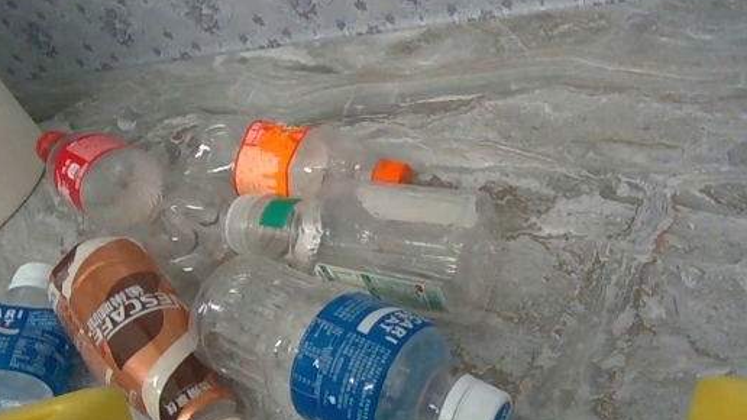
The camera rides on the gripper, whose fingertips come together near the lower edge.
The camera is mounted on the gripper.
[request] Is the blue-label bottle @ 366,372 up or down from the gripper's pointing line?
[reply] Move down.
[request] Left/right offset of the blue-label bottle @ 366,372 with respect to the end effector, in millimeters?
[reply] It's 16 mm to the left.
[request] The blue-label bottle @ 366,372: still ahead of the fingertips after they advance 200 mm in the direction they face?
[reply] nope
